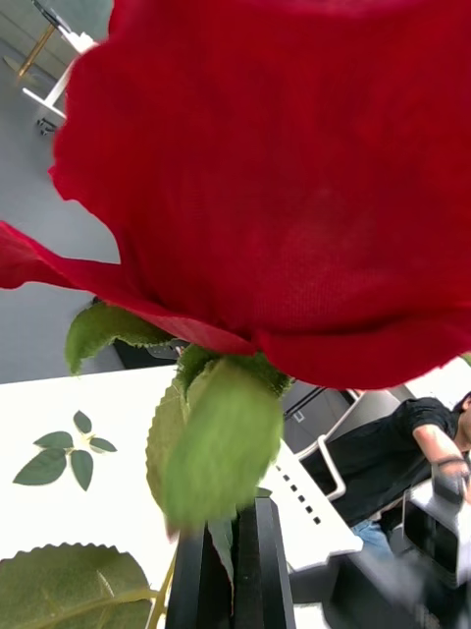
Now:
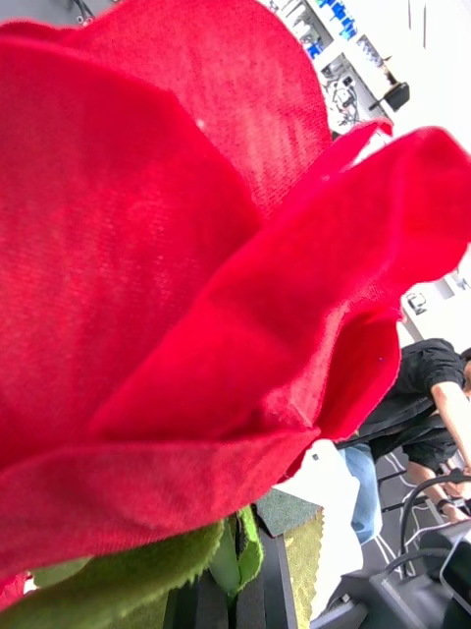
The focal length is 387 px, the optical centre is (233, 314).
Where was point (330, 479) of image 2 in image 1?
[334, 540]
